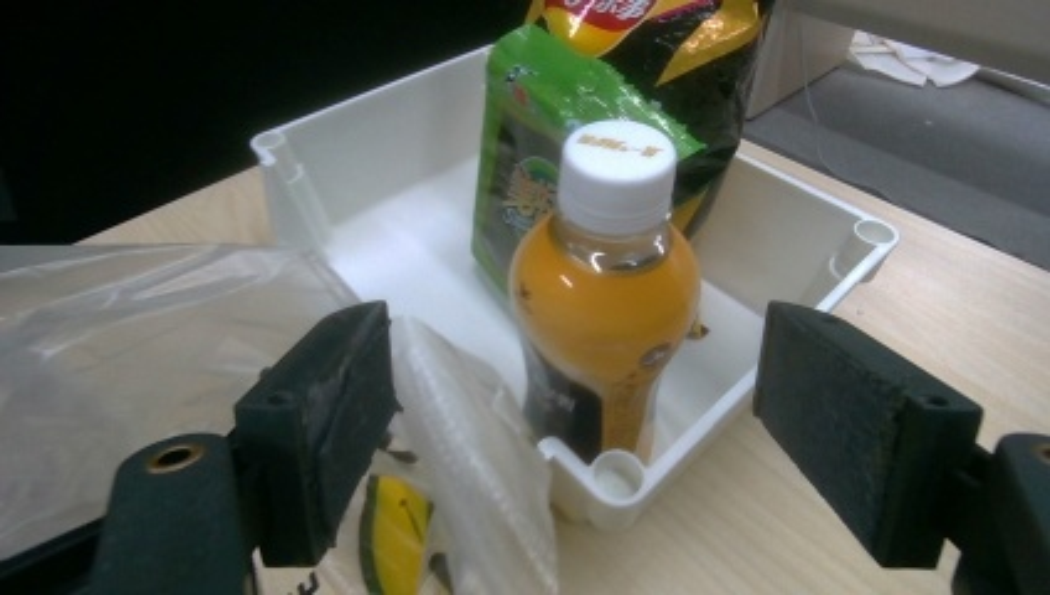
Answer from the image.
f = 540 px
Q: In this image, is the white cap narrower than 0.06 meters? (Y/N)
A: Y
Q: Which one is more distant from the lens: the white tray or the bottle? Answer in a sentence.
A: The more distant is the white tray.
